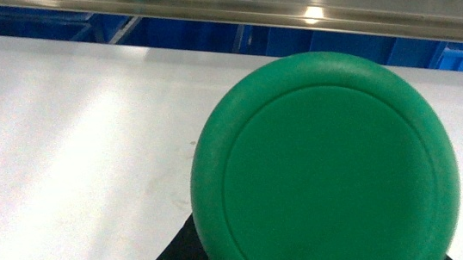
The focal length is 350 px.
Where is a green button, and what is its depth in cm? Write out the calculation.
Location: (326, 173)
Edges: (191, 170), (458, 170)
Size in pixels = 458 - 191 = 267 px
Actual size ≈ 5.0 cm
Distance = focal length * actual size / size in pixels = 350 * 5.0 / 267 = 6.6 cm
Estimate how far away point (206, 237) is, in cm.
6.2
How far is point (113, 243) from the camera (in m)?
0.313
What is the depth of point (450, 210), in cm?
6.3
